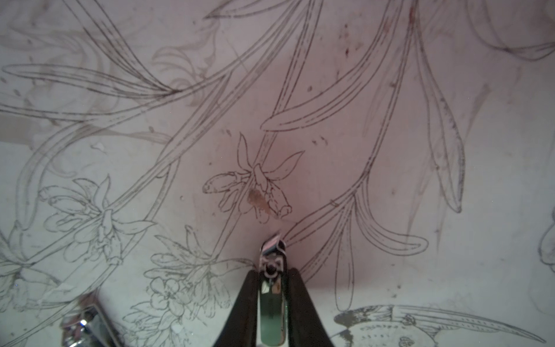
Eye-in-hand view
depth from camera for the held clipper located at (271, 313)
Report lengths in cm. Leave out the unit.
9.3

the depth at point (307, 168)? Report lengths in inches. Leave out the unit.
3.4

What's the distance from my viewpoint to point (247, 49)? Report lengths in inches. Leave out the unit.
3.1

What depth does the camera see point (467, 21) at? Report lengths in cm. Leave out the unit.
7.7

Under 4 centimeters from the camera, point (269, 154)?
No

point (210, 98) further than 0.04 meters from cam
Yes

